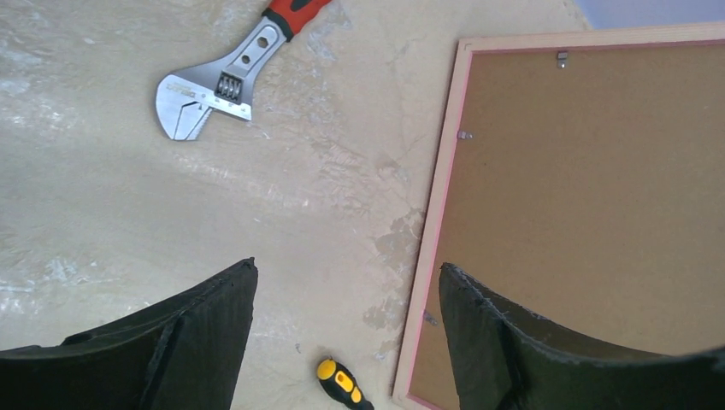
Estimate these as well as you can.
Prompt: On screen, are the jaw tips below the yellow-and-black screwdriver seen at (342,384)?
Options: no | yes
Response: no

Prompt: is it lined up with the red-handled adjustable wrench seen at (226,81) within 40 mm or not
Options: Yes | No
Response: No

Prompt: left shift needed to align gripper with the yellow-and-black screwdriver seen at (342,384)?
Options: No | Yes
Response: Yes

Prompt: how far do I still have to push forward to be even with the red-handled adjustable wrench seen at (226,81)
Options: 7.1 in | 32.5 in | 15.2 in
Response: 7.1 in

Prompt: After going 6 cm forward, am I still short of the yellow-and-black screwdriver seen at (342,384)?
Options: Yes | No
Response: No

